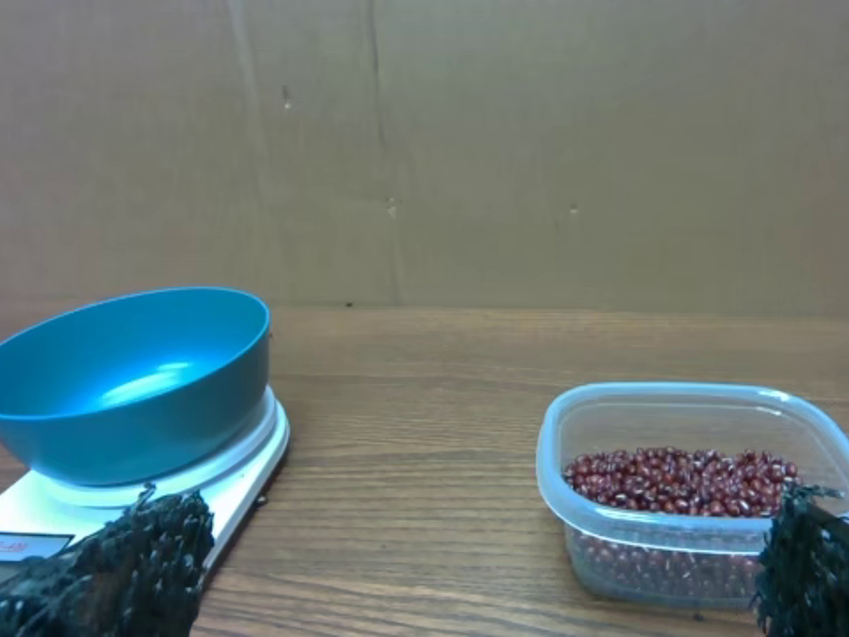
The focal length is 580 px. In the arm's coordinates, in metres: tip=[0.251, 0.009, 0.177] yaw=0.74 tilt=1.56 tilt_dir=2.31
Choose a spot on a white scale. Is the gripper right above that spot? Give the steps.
White scale: pixel (45, 514)
Spot straight below the gripper: below the image
Offset right in the image ~ -0.267 m
Offset up in the image ~ 0.178 m
Image right, in the arm's axes = (cos(yaw), sin(yaw)) = (cos(0.74), sin(0.74)) = (0.738, 0.674)
Image up, in the arm's axes = (-sin(yaw), cos(yaw)) = (-0.674, 0.738)
Move = offset right * image right + offset up * image up = -0.267 * (0.738, 0.674) + 0.178 * (-0.674, 0.738) = (-0.317, -0.049) m
Goal = tip + move = (0.251, 0.009) + (-0.317, -0.049) = (-0.066, -0.040) m
Length of the move = sqrt((-0.317)**2 + (-0.049)**2) = 0.321 m
Lined up (within 0.02 m)? 0.321 >= 0.02, so no
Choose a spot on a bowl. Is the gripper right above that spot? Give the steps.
Bowl: pixel (673, 560)
Spot straight below the gripper: below the image
Offset right in the image ~ 0.078 m
Offset up in the image ~ 0.120 m
Image right, in the arm's axes = (cos(yaw), sin(yaw)) = (cos(0.74), sin(0.74)) = (0.738, 0.674)
Image up, in the arm's axes = (-sin(yaw), cos(yaw)) = (-0.674, 0.738)
Move = offset right * image right + offset up * image up = 0.078 * (0.738, 0.674) + 0.120 * (-0.674, 0.738) = (-0.023, 0.141) m
Goal = tip + move = (0.251, 0.009) + (-0.023, 0.141) = (0.228, 0.150) m
Length of the move = sqrt((-0.023)**2 + 0.141**2) = 0.143 m
Lined up (within 0.02 m)? 0.143 >= 0.02, so no
